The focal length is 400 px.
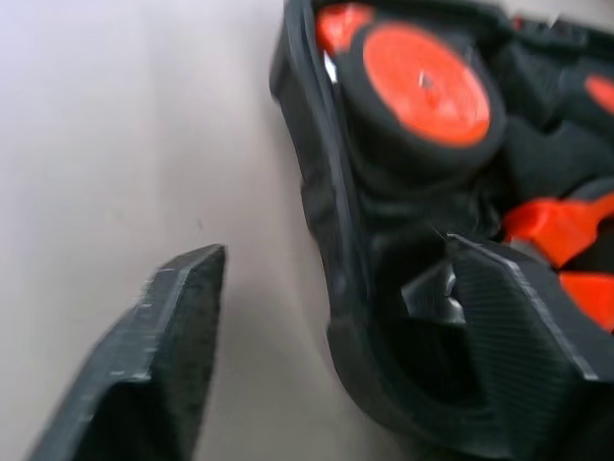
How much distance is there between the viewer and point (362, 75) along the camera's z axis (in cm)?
11.5

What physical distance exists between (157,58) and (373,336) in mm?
107

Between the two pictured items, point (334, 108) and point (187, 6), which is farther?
point (187, 6)

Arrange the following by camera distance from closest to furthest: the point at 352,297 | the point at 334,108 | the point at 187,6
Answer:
the point at 352,297, the point at 334,108, the point at 187,6

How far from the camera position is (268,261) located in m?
0.114

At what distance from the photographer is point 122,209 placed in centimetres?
10.7

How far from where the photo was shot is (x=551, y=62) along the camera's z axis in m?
0.149

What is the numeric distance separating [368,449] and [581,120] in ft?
0.435

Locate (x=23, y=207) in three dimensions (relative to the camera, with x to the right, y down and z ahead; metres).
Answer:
(-0.072, -0.006, 0.099)

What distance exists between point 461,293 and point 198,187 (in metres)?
0.076

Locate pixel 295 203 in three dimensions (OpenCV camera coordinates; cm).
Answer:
(-0.4, -0.8, 12.3)

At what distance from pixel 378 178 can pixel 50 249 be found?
0.087 m

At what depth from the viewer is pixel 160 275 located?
82 mm

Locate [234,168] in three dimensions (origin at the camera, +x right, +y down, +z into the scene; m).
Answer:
(-0.022, -0.019, 0.122)

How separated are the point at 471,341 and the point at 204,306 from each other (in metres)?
0.057

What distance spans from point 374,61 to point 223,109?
49 millimetres

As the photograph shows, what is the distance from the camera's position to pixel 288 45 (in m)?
0.119

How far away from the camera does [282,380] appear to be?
9.8 centimetres

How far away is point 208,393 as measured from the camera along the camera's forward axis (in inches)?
3.33

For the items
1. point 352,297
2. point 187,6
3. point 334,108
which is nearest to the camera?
point 352,297

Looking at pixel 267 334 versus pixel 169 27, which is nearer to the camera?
pixel 267 334

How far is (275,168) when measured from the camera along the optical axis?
0.125 meters
